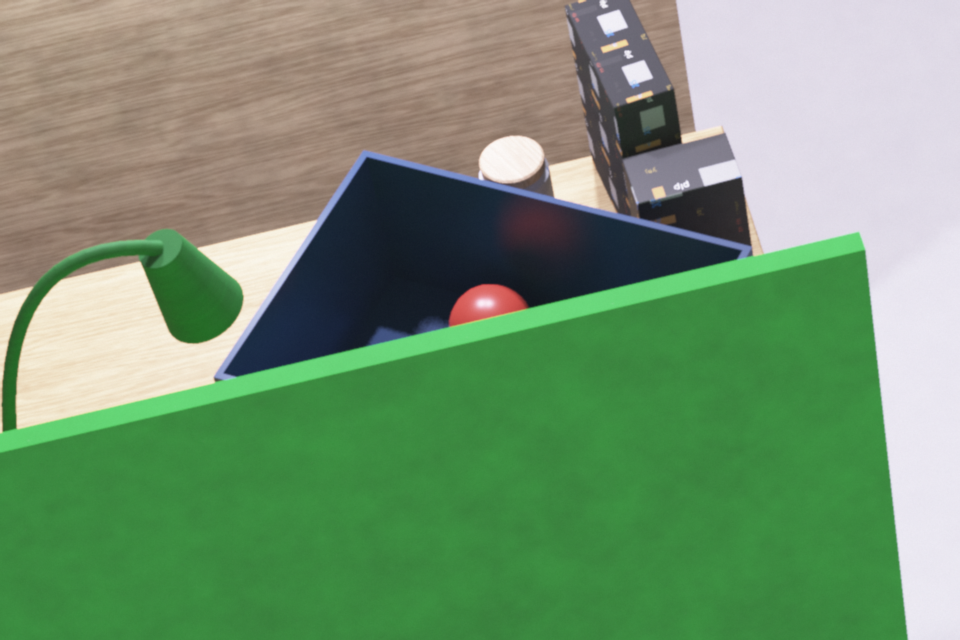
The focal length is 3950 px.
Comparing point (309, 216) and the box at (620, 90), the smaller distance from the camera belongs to the box at (620, 90).
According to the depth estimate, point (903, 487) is 14.9 feet from the camera.
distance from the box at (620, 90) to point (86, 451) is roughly 2.7 feet
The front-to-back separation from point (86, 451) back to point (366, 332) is 2.4 feet.
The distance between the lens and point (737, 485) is 10.5 feet.
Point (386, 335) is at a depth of 12.4 feet.
